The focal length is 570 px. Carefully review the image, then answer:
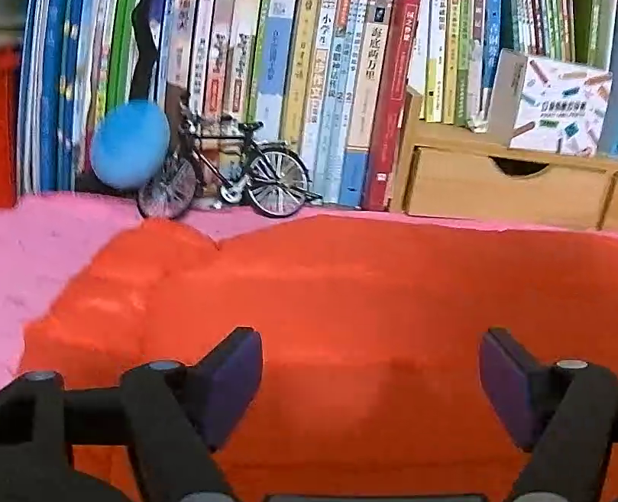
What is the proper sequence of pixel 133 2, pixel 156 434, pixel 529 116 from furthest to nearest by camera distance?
pixel 529 116, pixel 133 2, pixel 156 434

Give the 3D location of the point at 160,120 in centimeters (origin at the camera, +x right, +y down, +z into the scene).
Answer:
(-12.8, -10.8, 46.4)

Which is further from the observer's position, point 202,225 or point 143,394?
point 202,225

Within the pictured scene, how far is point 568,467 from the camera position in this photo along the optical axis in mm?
66

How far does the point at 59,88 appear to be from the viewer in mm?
453

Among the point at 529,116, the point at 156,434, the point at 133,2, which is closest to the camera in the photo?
the point at 156,434

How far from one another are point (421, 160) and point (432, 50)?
12.4cm

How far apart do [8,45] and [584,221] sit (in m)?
0.600

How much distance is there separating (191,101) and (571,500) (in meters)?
0.494

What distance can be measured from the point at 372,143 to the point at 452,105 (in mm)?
111

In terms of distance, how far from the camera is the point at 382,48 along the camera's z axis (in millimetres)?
509

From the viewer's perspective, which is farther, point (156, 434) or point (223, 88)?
point (223, 88)

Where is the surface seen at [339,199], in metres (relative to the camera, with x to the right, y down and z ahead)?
(0.031, -0.053, 0.576)

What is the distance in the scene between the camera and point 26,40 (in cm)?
41.5

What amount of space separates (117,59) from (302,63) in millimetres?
175

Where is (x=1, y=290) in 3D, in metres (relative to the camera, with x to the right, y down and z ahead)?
(-0.212, 0.030, 0.350)

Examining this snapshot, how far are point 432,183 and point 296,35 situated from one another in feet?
0.634

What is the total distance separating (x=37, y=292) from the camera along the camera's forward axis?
35.8 centimetres

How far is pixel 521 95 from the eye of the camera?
508 mm

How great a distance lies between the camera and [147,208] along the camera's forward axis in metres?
0.487

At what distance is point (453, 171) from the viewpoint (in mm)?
533

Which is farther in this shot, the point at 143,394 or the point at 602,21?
the point at 602,21

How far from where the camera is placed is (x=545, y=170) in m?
0.546
